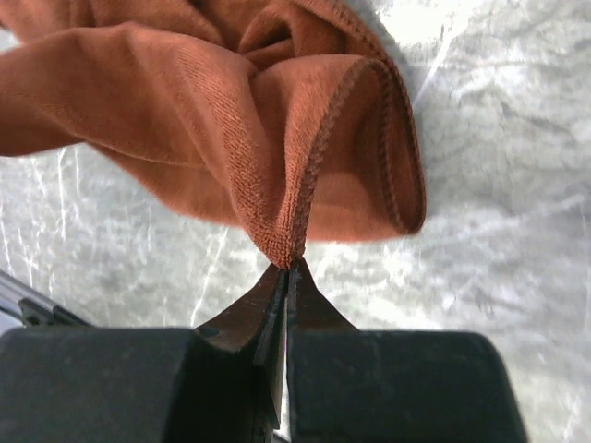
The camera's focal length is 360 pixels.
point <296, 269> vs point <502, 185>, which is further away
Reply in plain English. Point <502, 185>, it's more distant.
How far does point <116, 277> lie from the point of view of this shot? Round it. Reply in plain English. 38 cm.
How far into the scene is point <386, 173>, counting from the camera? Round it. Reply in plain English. It's roughly 18 cm from the lens.
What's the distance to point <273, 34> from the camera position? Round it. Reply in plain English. 18 cm from the camera.
